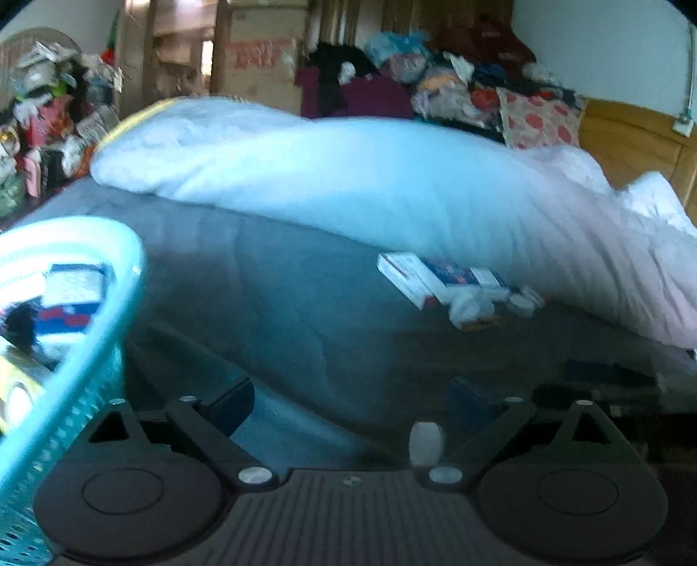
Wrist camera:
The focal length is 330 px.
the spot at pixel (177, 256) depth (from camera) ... 377 mm
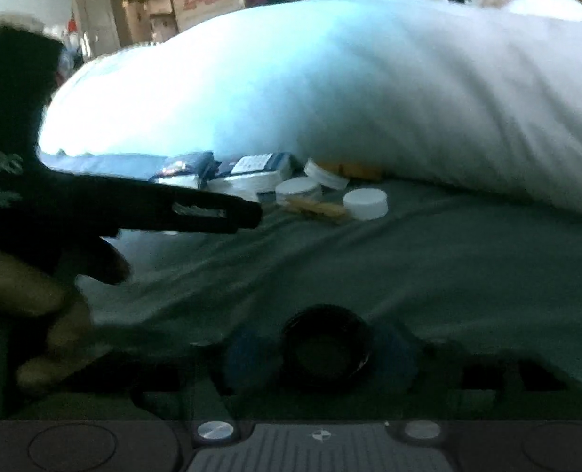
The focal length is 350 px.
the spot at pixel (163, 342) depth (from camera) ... 173 mm
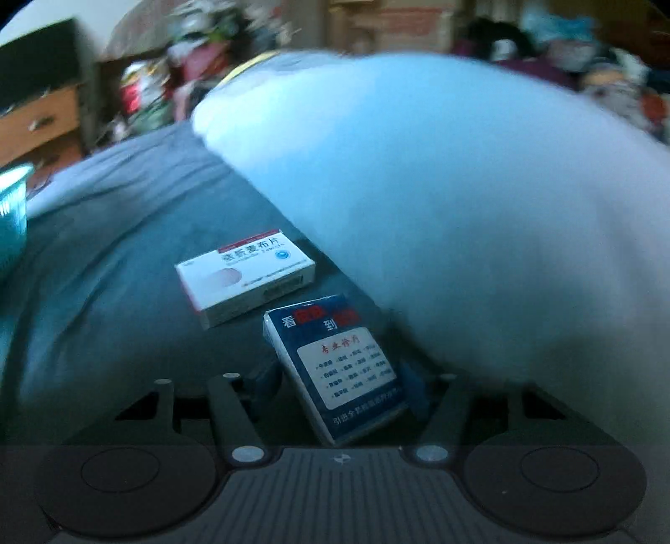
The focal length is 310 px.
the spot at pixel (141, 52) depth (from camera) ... 1162 mm
